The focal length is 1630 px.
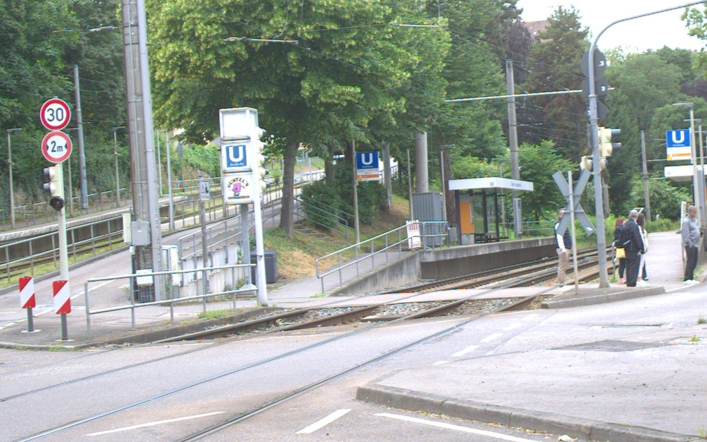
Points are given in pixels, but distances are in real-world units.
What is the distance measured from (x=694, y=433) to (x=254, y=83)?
39.5 metres

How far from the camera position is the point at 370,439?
11.8 meters

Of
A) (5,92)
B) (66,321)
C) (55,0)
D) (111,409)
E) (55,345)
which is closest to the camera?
(111,409)

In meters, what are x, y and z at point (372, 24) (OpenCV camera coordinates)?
(0.55, -5.57, 46.64)

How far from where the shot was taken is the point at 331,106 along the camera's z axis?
157ft

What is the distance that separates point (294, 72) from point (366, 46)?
2.21 m

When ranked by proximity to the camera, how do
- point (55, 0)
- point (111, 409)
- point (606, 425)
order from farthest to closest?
point (55, 0) → point (111, 409) → point (606, 425)

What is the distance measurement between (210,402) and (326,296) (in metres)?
25.2

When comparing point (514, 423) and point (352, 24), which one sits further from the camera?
point (352, 24)

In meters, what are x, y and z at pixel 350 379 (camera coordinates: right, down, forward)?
(-0.03, 1.62, 16.73)

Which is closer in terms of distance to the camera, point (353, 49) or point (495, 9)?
point (353, 49)

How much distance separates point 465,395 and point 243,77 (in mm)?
34027

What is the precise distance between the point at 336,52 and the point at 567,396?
3442cm

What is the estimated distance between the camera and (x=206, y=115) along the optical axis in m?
48.1

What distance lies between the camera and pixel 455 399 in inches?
516

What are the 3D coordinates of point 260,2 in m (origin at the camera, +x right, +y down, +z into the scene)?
(-2.67, -6.23, 46.92)

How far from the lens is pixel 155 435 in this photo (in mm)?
12767

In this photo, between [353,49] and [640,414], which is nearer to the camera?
[640,414]

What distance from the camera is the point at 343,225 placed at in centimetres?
5723

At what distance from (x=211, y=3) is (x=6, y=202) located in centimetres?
3028

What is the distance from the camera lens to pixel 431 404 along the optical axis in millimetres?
13044

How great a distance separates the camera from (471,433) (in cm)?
1198

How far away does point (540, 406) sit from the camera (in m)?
12.6
